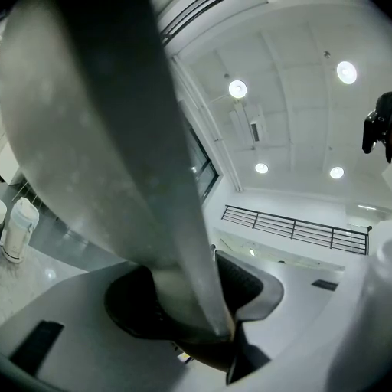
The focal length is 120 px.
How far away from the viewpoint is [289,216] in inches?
143.05

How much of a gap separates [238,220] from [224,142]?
315.6cm

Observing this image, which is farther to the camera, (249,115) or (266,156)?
(266,156)

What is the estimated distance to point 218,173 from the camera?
5.103 meters

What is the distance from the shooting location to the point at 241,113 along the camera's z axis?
3.108m

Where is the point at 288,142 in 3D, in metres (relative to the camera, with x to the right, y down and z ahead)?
(3.547, -2.029, 3.494)

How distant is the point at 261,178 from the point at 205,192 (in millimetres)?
2836

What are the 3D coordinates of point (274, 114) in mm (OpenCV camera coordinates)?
(2722, -2824, 3067)

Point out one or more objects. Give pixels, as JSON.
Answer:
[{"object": "white bottle", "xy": [21, 229]}]

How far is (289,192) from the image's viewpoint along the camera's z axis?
4.115m

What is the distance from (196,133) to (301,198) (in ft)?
16.053

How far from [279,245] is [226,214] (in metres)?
2.483

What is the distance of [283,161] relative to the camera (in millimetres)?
4105

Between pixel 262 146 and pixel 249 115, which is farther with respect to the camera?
pixel 262 146

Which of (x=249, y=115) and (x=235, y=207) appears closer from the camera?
(x=249, y=115)

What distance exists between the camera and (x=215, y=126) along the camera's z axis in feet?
11.560

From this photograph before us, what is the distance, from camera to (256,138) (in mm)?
3047

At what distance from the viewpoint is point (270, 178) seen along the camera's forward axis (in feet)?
15.778
